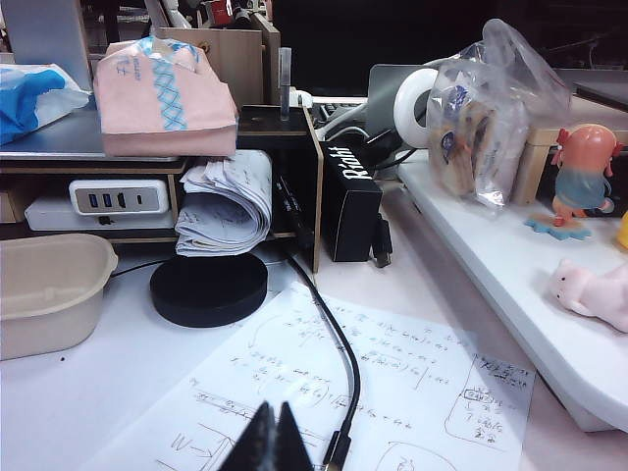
### Still short of the written sheet near column 382, row 384 after the jaws advance 7 cm straight ahead? Reply YES or NO.
YES

### quick check: the written sheet near column 382, row 384 left or right of the tool tip
right

